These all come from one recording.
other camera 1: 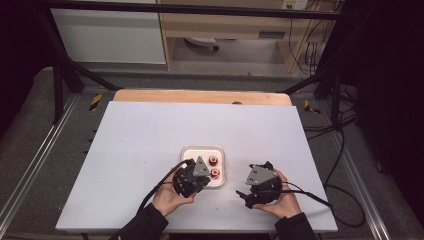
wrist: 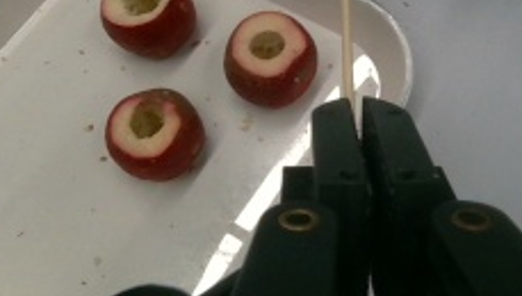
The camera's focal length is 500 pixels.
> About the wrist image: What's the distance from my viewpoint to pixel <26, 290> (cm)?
16.2
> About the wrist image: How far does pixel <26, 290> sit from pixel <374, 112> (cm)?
12.6
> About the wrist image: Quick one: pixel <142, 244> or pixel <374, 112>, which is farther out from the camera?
pixel <142, 244>
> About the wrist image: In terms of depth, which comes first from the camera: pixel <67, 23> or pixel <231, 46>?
pixel <231, 46>
